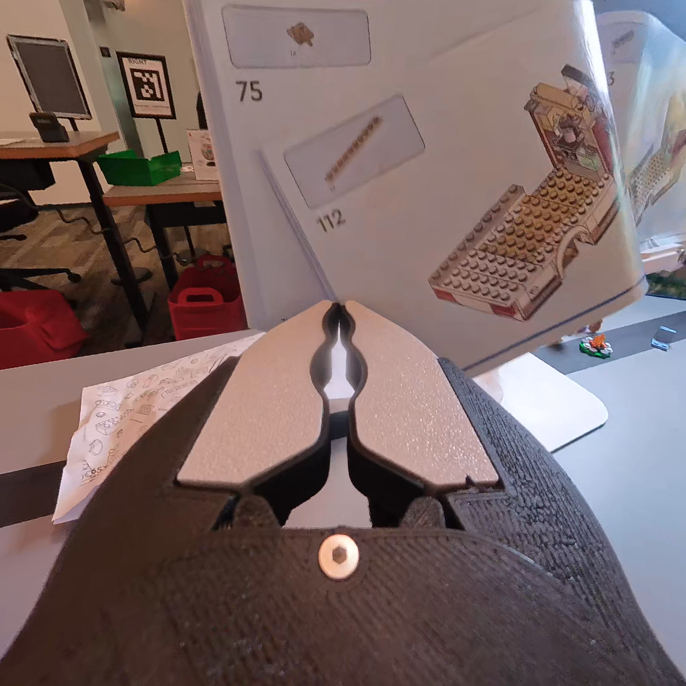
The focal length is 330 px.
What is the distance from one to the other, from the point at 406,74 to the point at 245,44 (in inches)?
2.44

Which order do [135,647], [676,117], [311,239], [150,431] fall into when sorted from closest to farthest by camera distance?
[135,647]
[150,431]
[311,239]
[676,117]

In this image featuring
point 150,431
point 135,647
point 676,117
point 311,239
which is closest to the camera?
point 135,647

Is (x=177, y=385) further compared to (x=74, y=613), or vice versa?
(x=177, y=385)

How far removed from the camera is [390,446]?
72 millimetres

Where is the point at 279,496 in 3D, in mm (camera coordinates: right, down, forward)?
(-13, 31, 70)

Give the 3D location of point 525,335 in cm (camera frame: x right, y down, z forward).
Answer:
(8.2, -0.3, 15.1)

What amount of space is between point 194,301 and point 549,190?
157.7 centimetres

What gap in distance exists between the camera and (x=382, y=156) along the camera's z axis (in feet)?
0.437

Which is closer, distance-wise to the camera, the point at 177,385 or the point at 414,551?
the point at 414,551

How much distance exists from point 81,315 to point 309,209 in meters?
2.240

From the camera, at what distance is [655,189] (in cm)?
22.0

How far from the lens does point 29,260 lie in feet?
8.069

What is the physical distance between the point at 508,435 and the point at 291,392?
0.051 m

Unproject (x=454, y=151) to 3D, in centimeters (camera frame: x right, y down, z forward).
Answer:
(4.7, -8.1, 13.7)

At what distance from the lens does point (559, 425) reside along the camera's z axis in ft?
1.029

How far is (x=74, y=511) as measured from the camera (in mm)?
229

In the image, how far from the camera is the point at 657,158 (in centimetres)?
21.3

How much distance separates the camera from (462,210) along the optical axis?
0.467 feet

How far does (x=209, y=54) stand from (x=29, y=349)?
1741mm

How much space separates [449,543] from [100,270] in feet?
9.597

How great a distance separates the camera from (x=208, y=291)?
142.9cm

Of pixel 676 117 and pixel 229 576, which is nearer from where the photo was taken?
pixel 229 576
